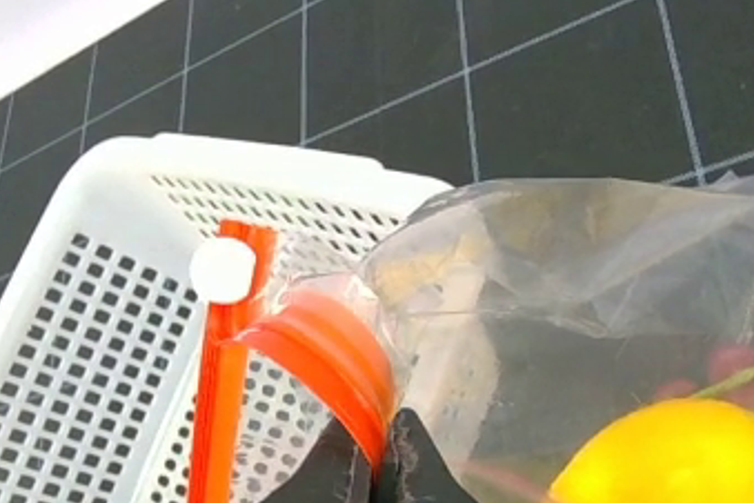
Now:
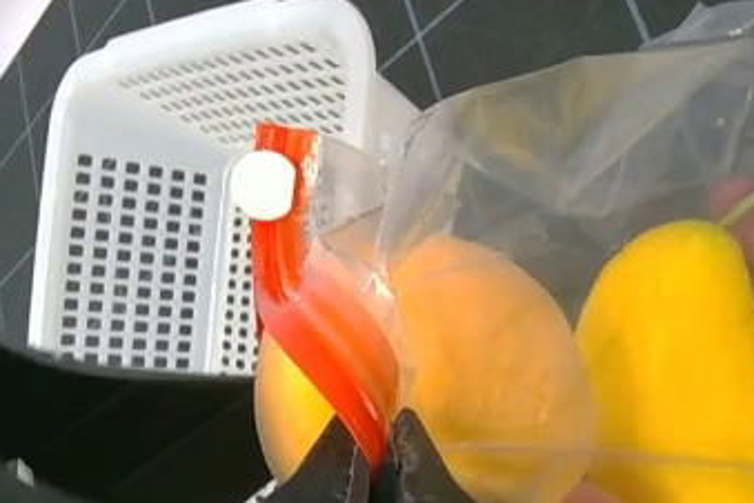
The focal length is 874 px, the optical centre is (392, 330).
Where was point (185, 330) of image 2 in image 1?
[122, 450]
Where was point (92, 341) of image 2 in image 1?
[17, 436]
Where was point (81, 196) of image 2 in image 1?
[62, 277]
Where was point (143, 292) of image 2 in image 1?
[91, 398]
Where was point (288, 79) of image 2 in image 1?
[350, 243]
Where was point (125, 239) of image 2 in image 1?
[93, 335]
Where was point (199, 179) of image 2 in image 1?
[190, 295]
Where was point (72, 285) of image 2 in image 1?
[18, 370]
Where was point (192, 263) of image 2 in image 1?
[153, 381]
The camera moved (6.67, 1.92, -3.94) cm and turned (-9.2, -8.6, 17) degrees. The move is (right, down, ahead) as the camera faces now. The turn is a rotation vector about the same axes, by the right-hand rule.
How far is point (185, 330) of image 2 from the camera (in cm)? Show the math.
Same point in image 1: (122, 450)
Lens distortion: small
Without the rotation = (122, 450) rotated by (9.2, 8.6, -17) degrees = (286, 360)
Shift in x = 286 − 185 = 101 px
Pixels from centre = 286 − 392 = -106 px
Depth = (focal length × move right − pixels from centre × move ahead) ÷ shift = (874 × 6.67 − (-106) × (-3.94)) ÷ 101 = (5829.58 − 417.64) ÷ 101 = 5411.94 ÷ 101 = 53.6 cm
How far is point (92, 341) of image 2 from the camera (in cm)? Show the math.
Same point in image 1: (17, 436)
Lens distortion: small
Without the rotation = (17, 436) rotated by (9.2, 8.6, -17) degrees = (190, 375)
Shift in x = 190 − 92 = 98 px
Pixels from centre = 190 − 392 = -202 px
Depth = (focal length × move right − pixels from centre × move ahead) ÷ shift = (874 × 6.67 − (-202) × (-3.94)) ÷ 98 = (5829.58 − 795.88) ÷ 98 = 5033.7 ÷ 98 = 51.4 cm
